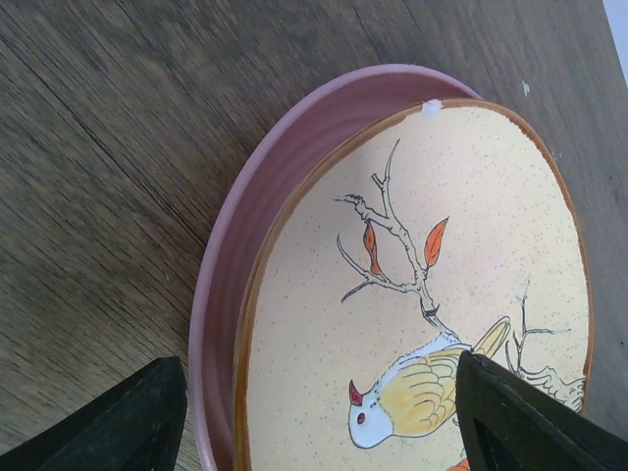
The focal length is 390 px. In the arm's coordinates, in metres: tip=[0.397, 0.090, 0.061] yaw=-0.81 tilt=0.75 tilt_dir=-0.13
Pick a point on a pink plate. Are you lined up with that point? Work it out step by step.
Pink plate: pixel (365, 95)
Spot straight below the gripper: (294, 366)
Offset right in the image ~ 0.047 m
Offset up in the image ~ 0.091 m
Image right, in the arm's axes = (cos(yaw), sin(yaw)) = (cos(-0.81), sin(-0.81)) = (0.689, -0.724)
Image up, in the arm's axes = (-sin(yaw), cos(yaw)) = (0.724, 0.689)
Move = offset right * image right + offset up * image up = 0.047 * (0.689, -0.724) + 0.091 * (0.724, 0.689) = (0.098, 0.029) m
New position = tip + move = (0.397, 0.090) + (0.098, 0.029) = (0.495, 0.119) m
Distance to move = sqrt(0.098**2 + 0.029**2) = 0.102 m
Lined up (within 0.02 m)? 0.102 >= 0.02, so no
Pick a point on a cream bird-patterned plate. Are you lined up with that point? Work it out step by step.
Cream bird-patterned plate: pixel (426, 245)
Spot straight below the gripper: (294, 366)
Offset right in the image ~ 0.062 m
Offset up in the image ~ 0.032 m
Image right, in the arm's axes = (cos(yaw), sin(yaw)) = (cos(-0.81), sin(-0.81)) = (0.689, -0.724)
Image up, in the arm's axes = (-sin(yaw), cos(yaw)) = (0.724, 0.689)
Move = offset right * image right + offset up * image up = 0.062 * (0.689, -0.724) + 0.032 * (0.724, 0.689) = (0.066, -0.023) m
New position = tip + move = (0.397, 0.090) + (0.066, -0.023) = (0.463, 0.067) m
Distance to move = sqrt(0.066**2 + (-0.023)**2) = 0.070 m
Lined up (within 0.02 m)? 0.070 >= 0.02, so no
